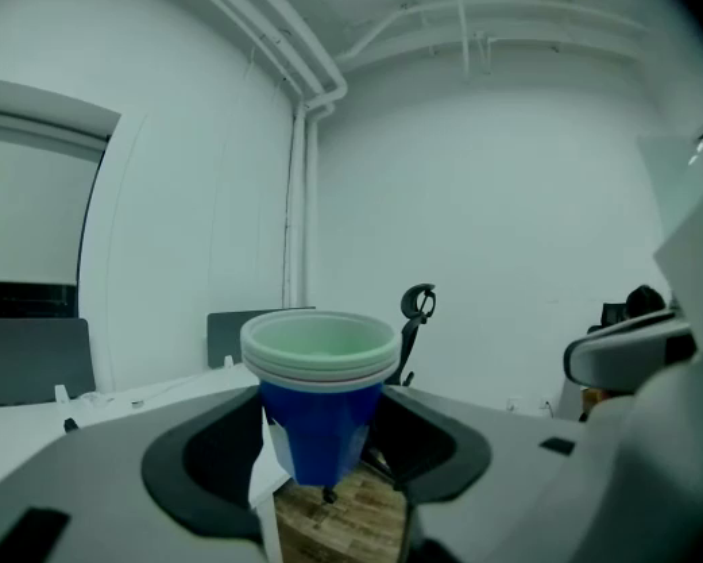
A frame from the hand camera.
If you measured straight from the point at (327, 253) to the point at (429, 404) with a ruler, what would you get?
Close to 59.9in.
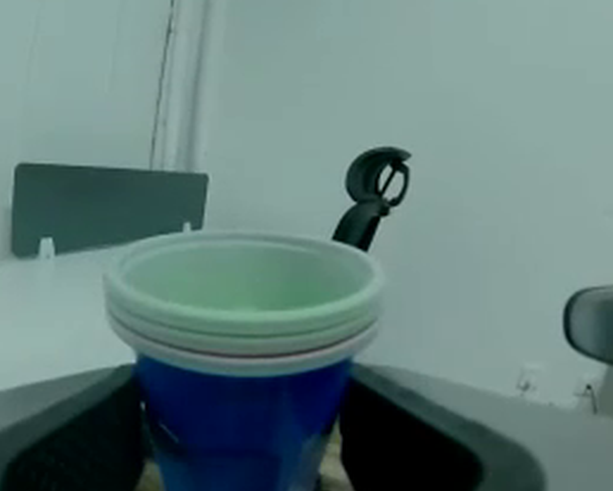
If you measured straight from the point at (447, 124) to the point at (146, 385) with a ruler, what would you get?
Close to 56.8in.
